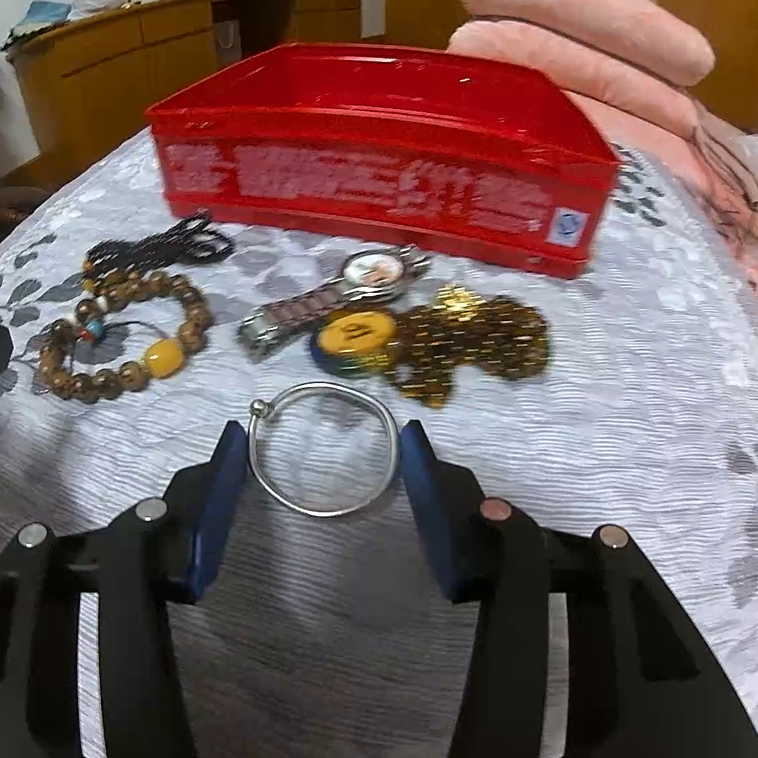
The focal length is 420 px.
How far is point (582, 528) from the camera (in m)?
0.103
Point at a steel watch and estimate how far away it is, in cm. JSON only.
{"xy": [376, 274], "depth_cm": 17.6}
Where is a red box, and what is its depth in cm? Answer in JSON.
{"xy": [432, 149], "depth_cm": 16.2}
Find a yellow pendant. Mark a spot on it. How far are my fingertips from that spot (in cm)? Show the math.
Where the fingertips would meet: at (327, 446), depth ≈ 12.9 cm
Yellow pendant: at (357, 332), depth ≈ 15.6 cm
Ahead = object depth - fingertip depth = 15.6 - 12.9 = 2.7 cm
Right of the fingertips ≈ 1.2 cm
Down from the fingertips ≈ -3.7 cm
Straight-line distance = √(ahead² + right² + down²) = √(2.7² + 1.2² + (-3.7)²) = 4.7 cm
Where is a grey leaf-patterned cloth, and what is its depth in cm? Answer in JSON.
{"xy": [668, 423], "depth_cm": 12.4}
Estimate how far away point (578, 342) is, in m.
0.156
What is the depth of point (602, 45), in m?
0.575
